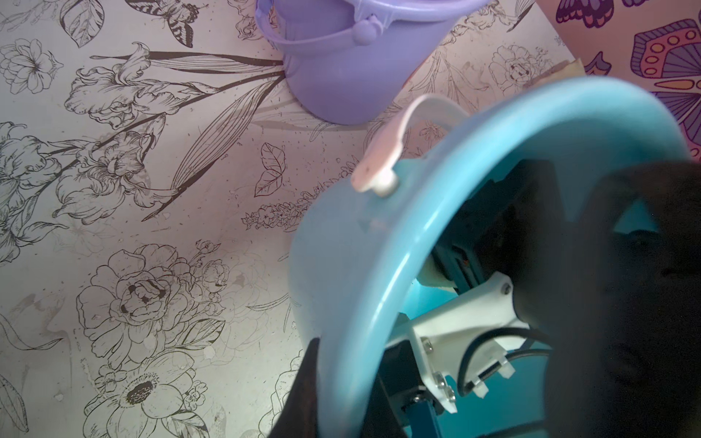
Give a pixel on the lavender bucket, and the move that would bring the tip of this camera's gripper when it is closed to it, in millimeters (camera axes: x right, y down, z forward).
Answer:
[353,76], offset (14, -176, 141)

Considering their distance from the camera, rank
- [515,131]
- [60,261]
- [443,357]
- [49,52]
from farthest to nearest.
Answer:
1. [49,52]
2. [60,261]
3. [443,357]
4. [515,131]

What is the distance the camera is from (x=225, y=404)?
0.246 m

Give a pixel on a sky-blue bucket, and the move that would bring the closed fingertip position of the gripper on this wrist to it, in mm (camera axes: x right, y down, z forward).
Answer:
(379, 303), offset (9, -32, -40)

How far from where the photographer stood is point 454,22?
19.7 centimetres

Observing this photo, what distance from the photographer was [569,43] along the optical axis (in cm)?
47.9

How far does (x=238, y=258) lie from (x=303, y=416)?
236 millimetres

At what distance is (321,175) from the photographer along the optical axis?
311 millimetres

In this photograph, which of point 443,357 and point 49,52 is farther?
point 49,52

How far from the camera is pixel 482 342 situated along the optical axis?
12.5 cm

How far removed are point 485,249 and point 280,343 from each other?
22.9cm

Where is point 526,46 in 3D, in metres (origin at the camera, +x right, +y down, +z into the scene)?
(0.330, -0.276, 0.430)

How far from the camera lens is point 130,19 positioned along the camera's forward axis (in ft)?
0.998

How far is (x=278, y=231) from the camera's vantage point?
28.9cm

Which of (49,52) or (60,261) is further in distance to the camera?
(49,52)

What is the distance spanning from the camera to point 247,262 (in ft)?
0.905

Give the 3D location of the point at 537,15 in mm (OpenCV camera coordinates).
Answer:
(369, -345, 452)

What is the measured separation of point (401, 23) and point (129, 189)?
0.306 metres

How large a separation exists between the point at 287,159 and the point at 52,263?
25.4 centimetres
